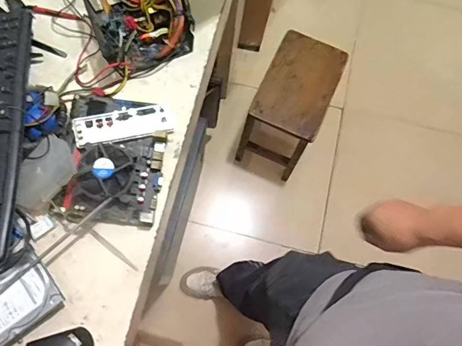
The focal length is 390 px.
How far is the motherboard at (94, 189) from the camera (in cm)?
62.7
